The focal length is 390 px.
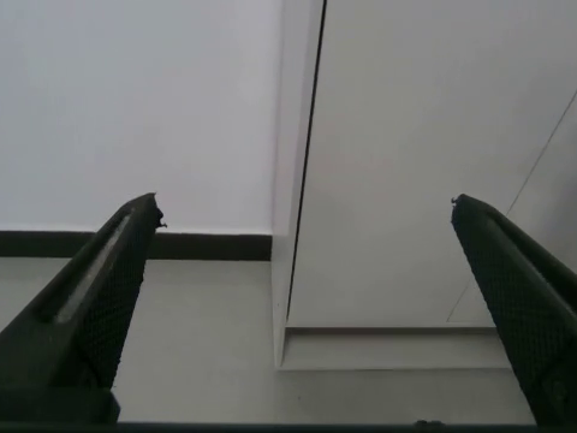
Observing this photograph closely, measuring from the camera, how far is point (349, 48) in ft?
0.858

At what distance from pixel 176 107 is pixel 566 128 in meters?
0.416

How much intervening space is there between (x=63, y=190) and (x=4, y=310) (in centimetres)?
19.5

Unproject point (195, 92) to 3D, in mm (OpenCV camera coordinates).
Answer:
(-119, -158, 490)

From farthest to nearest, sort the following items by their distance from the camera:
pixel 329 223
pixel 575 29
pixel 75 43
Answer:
pixel 75 43
pixel 329 223
pixel 575 29

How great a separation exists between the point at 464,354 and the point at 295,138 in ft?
1.441

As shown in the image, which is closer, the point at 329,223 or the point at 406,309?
the point at 329,223

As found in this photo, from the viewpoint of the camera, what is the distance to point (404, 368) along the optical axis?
55.2 centimetres

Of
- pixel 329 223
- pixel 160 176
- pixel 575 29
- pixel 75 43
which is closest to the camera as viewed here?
pixel 575 29

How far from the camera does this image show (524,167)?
0.336 m

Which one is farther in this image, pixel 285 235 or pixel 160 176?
pixel 160 176

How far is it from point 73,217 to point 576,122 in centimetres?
62.1

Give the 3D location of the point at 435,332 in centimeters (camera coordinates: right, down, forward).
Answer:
(21.5, 17.0, 57.7)

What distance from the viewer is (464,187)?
1.126 feet

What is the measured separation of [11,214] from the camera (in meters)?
0.571

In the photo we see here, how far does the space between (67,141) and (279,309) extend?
35.9 cm

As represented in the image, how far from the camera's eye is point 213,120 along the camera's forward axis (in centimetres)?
51.3

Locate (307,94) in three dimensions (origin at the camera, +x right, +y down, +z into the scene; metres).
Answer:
(0.012, -0.086, 0.277)

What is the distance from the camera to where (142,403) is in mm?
480

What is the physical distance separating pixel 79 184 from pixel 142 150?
11.2cm

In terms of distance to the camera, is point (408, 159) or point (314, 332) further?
point (314, 332)

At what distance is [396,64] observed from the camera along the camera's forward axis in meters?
0.271

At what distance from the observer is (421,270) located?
16.05 inches
